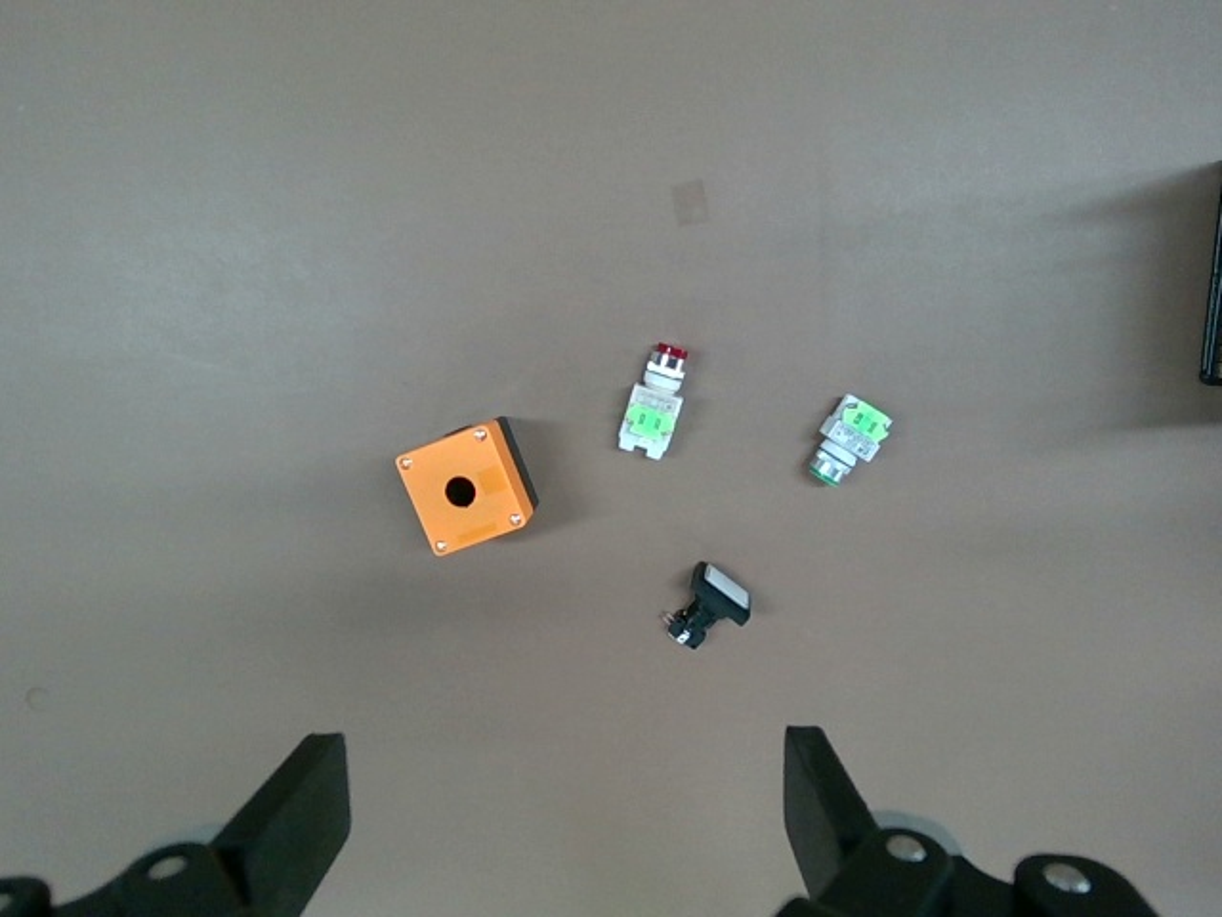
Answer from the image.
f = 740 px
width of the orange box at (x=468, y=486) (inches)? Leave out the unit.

3.2

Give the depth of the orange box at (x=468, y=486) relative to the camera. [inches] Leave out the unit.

20.5

